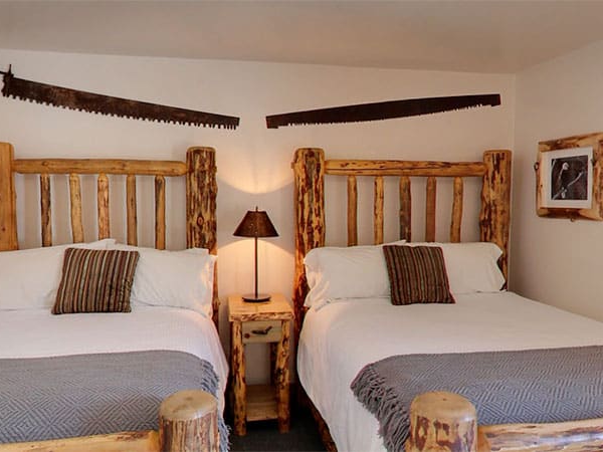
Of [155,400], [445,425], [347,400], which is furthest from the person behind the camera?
[347,400]

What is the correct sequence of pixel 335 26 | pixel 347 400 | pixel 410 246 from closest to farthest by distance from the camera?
pixel 347 400 → pixel 335 26 → pixel 410 246

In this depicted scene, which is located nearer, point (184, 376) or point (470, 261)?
point (184, 376)

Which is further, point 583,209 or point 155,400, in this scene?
point 583,209

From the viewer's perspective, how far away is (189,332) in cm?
196

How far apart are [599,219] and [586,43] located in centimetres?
95

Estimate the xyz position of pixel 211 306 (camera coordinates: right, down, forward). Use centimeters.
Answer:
(-50, 45, 258)

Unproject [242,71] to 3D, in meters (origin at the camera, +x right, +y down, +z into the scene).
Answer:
(-0.36, -0.94, 2.82)

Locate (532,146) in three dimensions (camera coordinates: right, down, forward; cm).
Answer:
(147, -51, 304)

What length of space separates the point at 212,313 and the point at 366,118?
5.06 feet

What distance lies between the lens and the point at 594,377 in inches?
58.4

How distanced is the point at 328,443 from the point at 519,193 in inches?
80.6

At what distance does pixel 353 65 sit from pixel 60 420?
250 cm

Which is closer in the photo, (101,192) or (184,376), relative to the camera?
(184,376)

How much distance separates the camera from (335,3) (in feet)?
6.53

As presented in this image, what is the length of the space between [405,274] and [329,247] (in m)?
0.48

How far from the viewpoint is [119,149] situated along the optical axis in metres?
2.70

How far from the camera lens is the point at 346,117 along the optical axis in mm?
2956

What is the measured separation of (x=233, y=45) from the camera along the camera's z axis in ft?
8.24

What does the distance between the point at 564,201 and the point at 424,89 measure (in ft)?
3.53

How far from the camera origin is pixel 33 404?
46.0 inches

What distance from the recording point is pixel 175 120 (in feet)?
9.01

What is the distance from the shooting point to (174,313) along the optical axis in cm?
220
